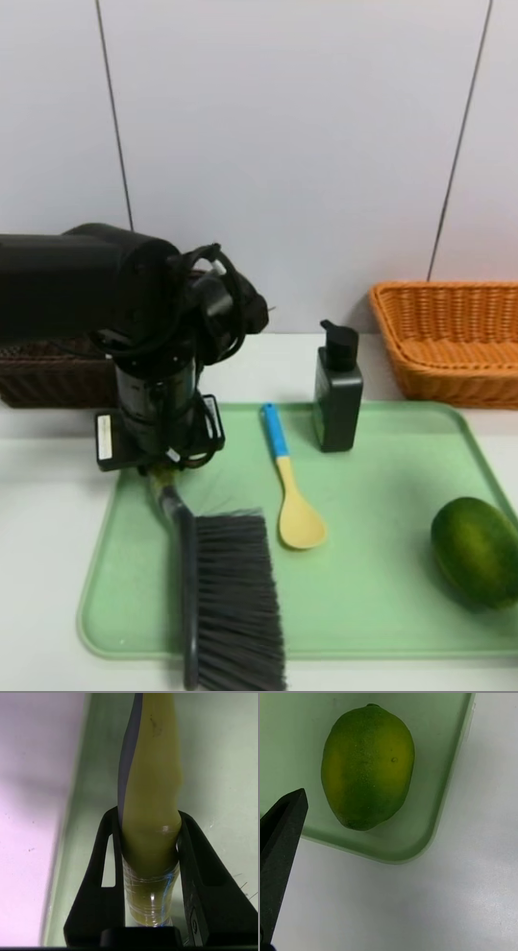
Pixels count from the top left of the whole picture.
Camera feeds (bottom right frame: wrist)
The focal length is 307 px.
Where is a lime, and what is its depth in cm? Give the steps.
Pixel: (368, 766)
Endpoints: (354, 829), (378, 705)
Size in pixels = sqrt((378 - 354)**2 + (829 - 705)**2) = 126 px
True size ~ 8.2 cm
Distance from the camera = focal length * true size / size in pixels = 307 * 8.2 / 126 = 20.0 cm
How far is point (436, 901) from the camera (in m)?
0.250
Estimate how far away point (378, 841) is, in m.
0.252
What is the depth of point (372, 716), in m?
0.190
